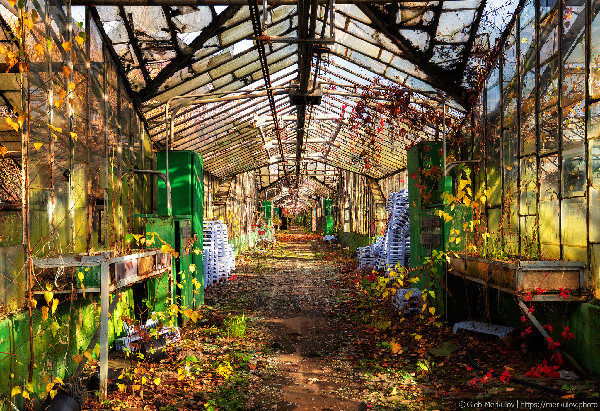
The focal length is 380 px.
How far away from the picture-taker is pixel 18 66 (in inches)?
154

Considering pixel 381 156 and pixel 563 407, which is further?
pixel 381 156

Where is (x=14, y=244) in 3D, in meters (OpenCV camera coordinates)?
(-2.99, 0.41, 4.00)

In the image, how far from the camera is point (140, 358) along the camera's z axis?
16.5 feet

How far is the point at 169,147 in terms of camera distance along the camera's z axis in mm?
9578

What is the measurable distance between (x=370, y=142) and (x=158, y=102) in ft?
16.4

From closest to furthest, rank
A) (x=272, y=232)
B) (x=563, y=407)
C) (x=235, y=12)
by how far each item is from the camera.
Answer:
(x=563, y=407) < (x=235, y=12) < (x=272, y=232)

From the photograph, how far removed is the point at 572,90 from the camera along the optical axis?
15.3 feet

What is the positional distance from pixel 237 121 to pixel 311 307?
6.63 m

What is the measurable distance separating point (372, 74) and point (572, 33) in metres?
4.67

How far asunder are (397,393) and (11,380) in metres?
3.81

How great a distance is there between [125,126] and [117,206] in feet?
5.43

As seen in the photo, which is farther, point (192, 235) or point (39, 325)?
point (192, 235)

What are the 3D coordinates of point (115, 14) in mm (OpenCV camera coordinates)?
(-2983, -3092, 6188)

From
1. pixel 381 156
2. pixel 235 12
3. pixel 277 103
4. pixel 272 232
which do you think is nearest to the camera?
pixel 235 12

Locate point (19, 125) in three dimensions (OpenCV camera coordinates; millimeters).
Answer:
(-2382, -675, 3240)

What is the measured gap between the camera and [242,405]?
4059 millimetres

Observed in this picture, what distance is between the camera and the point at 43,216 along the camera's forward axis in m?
4.47

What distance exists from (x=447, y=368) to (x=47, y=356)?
15.4 feet

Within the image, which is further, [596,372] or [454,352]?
[454,352]

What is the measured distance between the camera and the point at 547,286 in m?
4.41

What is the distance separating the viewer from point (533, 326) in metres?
5.21

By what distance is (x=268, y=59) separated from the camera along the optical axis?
870 cm
